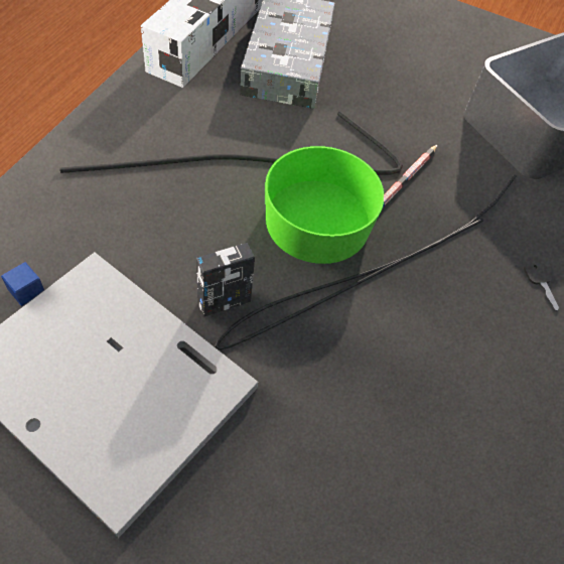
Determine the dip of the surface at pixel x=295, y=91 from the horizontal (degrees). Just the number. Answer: 90
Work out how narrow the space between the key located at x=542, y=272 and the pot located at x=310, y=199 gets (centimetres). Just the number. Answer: 15.9
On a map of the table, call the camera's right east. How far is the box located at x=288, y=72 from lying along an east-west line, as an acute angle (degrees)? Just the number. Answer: 81
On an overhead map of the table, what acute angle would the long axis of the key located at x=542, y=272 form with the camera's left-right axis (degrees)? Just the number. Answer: 79
